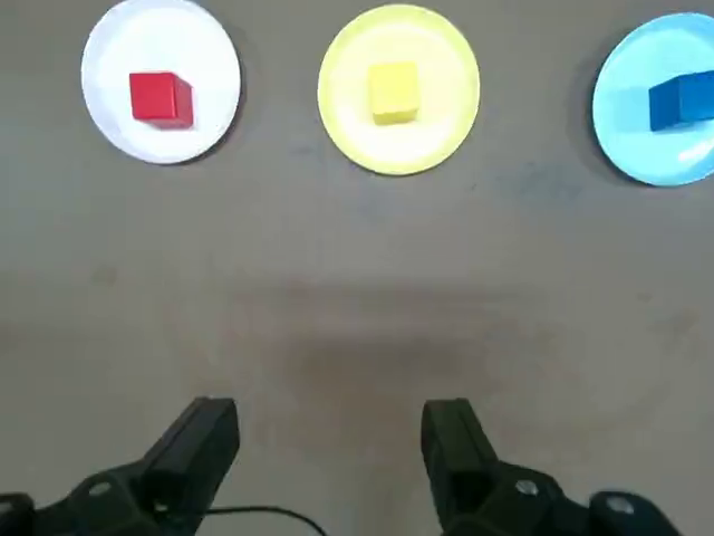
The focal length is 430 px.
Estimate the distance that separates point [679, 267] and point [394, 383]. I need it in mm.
Approx. 383 mm

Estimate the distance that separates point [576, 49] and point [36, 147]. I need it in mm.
Approx. 655 mm

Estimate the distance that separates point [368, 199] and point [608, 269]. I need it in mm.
Approx. 309 mm

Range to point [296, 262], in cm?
Approx. 53.6 cm

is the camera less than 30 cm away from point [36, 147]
No

